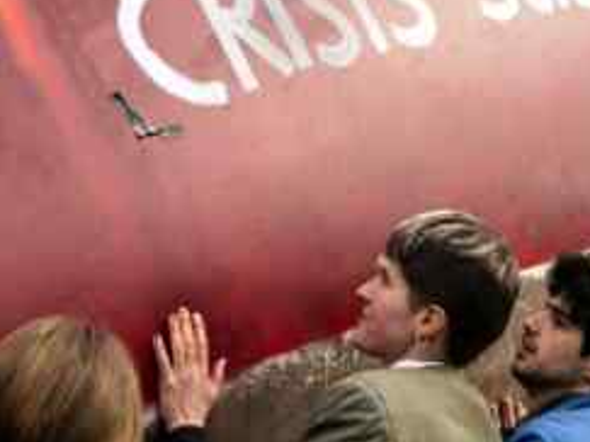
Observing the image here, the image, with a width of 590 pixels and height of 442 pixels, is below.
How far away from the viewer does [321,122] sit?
2853 mm

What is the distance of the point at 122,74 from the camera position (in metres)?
2.63

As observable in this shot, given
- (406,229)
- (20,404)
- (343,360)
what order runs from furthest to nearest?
(343,360) → (406,229) → (20,404)

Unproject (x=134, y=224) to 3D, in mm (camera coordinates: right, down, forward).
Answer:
(-321, 7, 2490)

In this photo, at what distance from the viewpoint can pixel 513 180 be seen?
3204 millimetres

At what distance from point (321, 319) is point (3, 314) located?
76 centimetres

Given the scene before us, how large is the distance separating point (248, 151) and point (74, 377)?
49.0 inches

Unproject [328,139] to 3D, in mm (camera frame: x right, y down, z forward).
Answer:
(74, -183, 2851)

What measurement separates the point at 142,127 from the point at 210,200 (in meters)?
0.21

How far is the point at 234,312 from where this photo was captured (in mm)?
2607

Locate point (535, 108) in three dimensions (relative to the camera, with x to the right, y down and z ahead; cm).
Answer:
(60, -29, 330)

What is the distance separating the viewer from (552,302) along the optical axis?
2.94 meters

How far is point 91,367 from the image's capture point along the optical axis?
156 centimetres

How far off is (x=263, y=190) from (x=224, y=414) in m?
0.49

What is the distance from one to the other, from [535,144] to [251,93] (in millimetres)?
867

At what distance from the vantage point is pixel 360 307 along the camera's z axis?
281 centimetres

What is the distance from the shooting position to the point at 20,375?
1.52 meters

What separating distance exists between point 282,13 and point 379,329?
37.6 inches

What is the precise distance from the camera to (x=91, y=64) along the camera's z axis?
2.60 m

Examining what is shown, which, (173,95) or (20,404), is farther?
(173,95)

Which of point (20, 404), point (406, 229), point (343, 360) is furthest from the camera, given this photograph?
point (343, 360)

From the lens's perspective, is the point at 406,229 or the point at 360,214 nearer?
the point at 406,229

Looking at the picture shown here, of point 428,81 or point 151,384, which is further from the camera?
point 428,81
